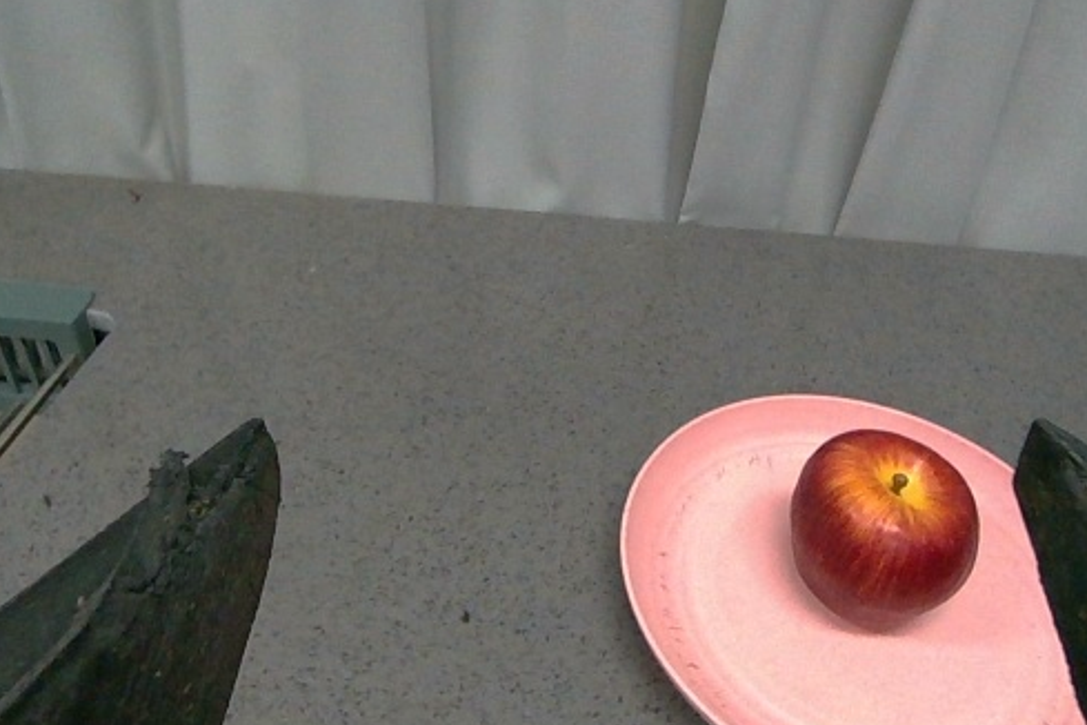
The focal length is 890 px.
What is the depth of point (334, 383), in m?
0.55
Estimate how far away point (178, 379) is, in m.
0.54
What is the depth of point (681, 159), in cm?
71.0
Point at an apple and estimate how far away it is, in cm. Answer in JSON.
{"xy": [881, 508], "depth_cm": 37.5}
